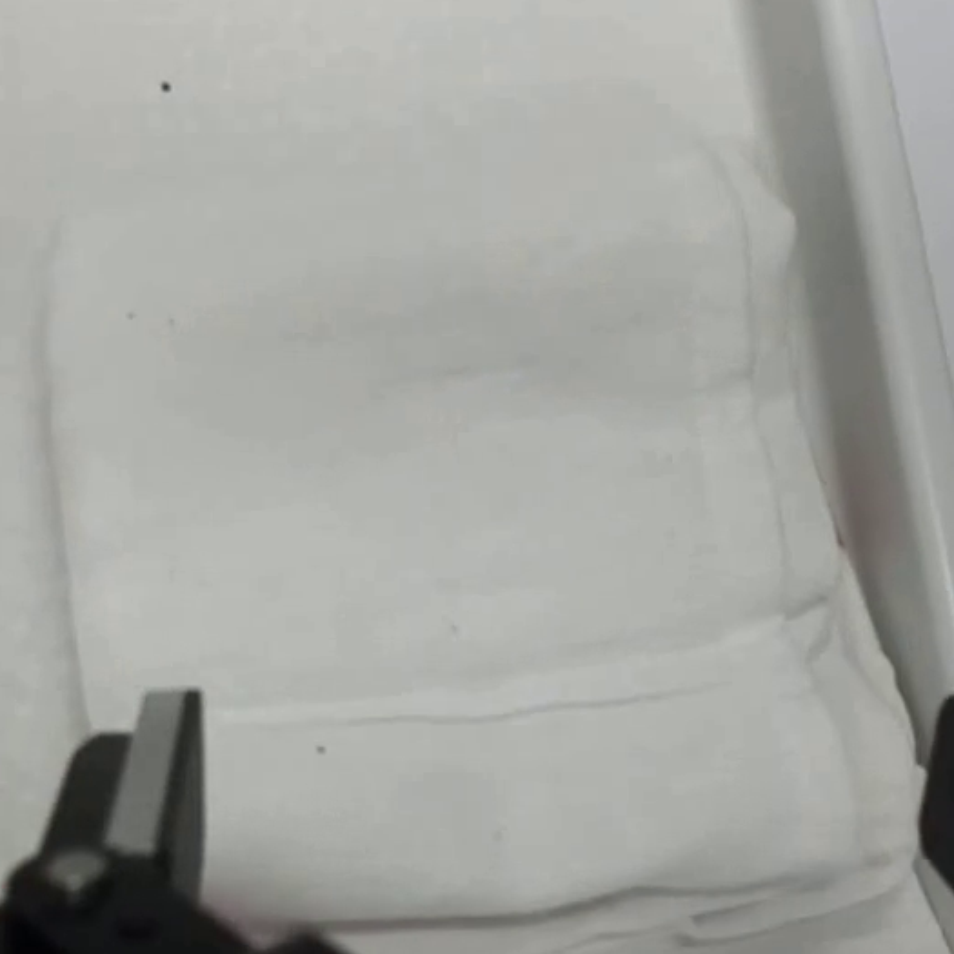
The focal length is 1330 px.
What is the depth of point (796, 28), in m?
0.298
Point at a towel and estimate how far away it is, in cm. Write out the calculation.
Location: (440, 495)
Edge pixels: (72, 611), (825, 511)
Size in pixels = √((825 − 72)² + (611 − 511)²) = 760 px
Actual size ≈ 15.4 cm
Depth = focal length × actual size ÷ size in pixels = 1330 × 15.4 ÷ 760 = 26.9 cm
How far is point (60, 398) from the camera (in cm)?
27.1
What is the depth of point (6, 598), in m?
0.269
